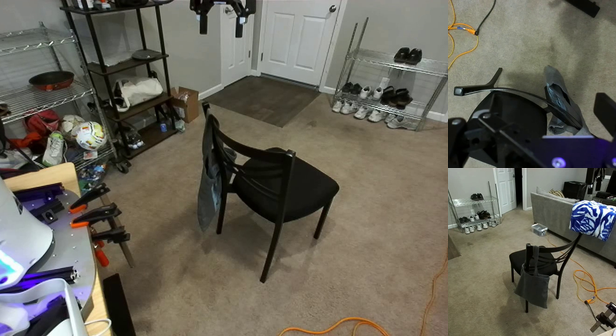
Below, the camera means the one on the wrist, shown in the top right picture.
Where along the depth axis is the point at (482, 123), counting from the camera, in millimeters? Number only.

107

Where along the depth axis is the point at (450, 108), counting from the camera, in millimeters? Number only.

1372

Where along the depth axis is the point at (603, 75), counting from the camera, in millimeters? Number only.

1418

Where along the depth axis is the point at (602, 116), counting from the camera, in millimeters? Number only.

152

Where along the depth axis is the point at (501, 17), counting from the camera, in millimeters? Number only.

1262

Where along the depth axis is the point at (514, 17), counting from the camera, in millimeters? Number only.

1271

